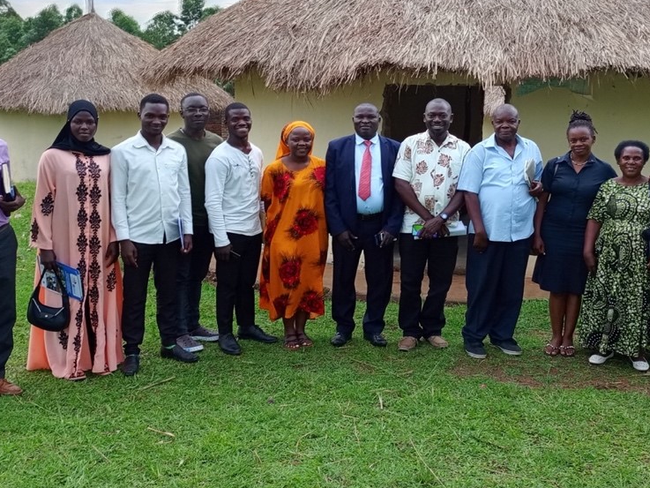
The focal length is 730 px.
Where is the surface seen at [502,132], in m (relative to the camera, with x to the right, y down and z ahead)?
(1.04, -0.65, 4.23)

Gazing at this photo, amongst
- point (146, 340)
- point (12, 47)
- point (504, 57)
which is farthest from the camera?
point (12, 47)

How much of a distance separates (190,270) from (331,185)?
106 centimetres

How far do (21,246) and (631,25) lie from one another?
6.75 m

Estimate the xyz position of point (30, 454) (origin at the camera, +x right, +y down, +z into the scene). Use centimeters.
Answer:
(-129, 92, 346)

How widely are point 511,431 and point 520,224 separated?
1286 millimetres

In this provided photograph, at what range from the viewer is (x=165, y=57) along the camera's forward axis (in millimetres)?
7755

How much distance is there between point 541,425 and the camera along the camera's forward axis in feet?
11.9

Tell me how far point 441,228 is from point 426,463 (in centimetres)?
152

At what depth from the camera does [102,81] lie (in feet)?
47.2

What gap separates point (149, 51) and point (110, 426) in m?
13.2

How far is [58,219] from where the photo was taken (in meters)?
3.99

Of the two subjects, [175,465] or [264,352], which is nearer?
[175,465]

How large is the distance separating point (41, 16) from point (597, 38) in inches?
1030

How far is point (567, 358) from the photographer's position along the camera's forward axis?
459cm

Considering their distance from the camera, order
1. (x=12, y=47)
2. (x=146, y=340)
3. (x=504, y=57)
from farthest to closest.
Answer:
1. (x=12, y=47)
2. (x=504, y=57)
3. (x=146, y=340)

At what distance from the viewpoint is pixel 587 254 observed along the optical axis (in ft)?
13.9

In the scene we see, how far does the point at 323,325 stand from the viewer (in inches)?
211

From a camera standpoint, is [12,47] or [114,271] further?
[12,47]

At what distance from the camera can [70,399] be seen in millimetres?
4043

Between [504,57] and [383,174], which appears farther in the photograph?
[504,57]

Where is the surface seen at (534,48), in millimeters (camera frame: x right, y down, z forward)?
(1811, -1690, 6118)

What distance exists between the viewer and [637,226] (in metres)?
4.11
